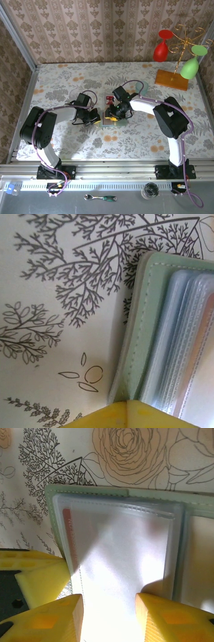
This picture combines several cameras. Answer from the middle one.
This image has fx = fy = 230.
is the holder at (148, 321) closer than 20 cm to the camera yes
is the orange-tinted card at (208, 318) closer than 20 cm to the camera yes
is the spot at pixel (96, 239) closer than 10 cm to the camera yes
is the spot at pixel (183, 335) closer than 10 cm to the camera yes
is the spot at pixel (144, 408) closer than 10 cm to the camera yes
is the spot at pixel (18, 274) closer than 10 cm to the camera yes
